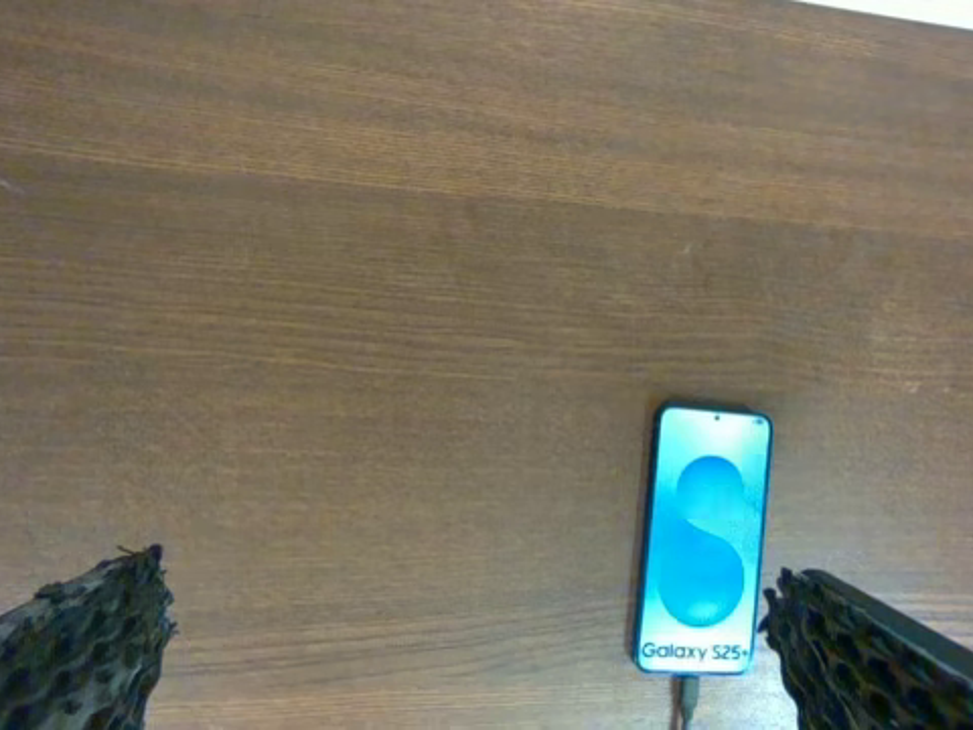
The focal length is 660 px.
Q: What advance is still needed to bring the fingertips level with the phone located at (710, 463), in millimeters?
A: 260
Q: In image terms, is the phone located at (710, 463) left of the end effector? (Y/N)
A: N
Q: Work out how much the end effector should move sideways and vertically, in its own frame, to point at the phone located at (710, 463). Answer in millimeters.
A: 137 to the right, 154 down
